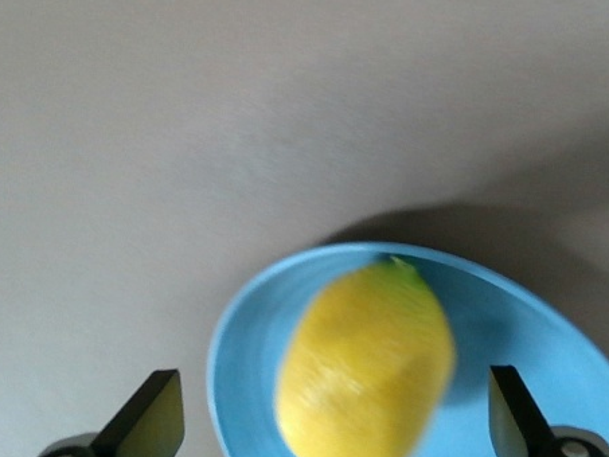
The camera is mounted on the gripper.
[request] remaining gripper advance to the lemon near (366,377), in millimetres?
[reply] 8
